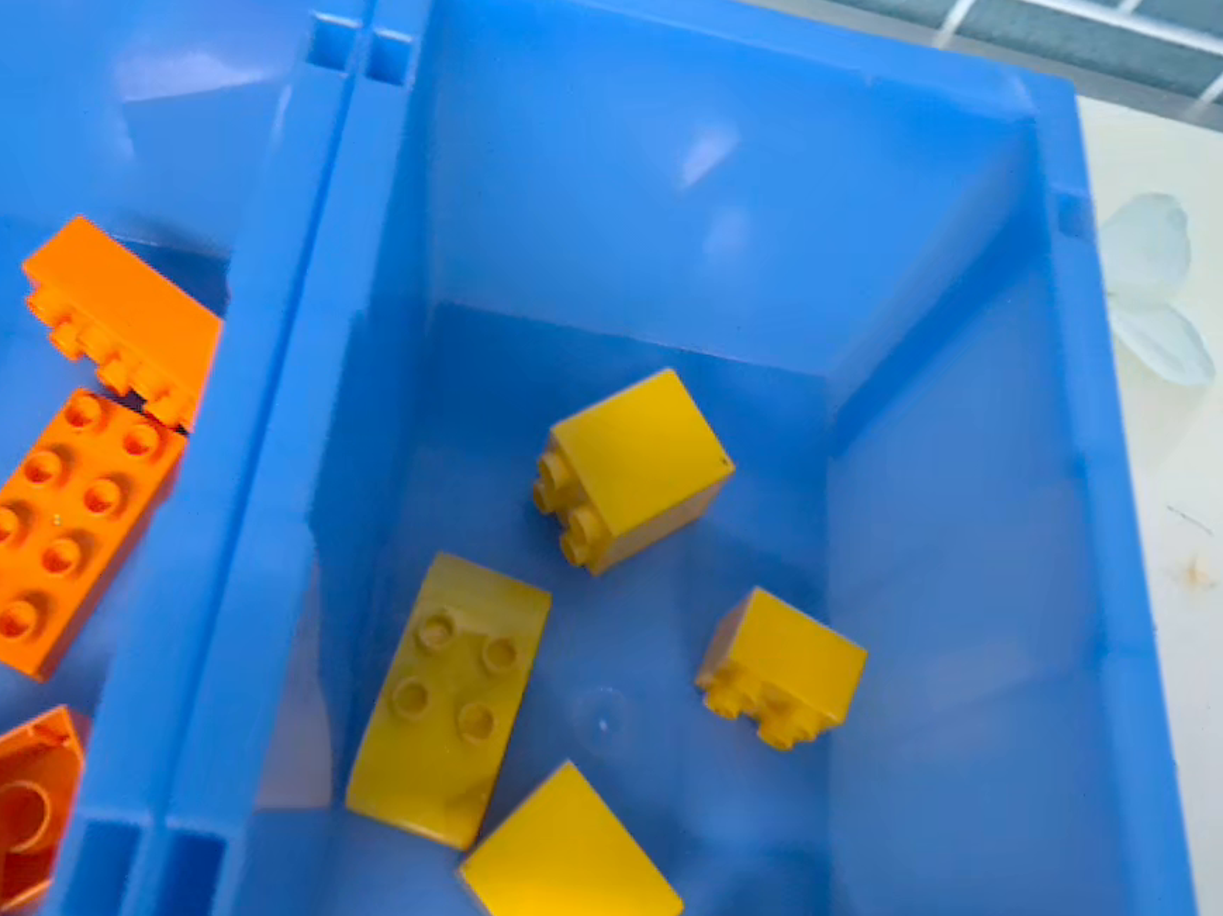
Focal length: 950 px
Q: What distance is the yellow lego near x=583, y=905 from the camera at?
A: Approx. 20.3 centimeters
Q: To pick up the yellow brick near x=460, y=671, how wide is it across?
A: Approx. 3.2 centimeters
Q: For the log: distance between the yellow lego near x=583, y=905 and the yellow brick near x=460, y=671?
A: Approx. 5.7 centimeters
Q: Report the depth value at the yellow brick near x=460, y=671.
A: Approx. 23.1 centimeters
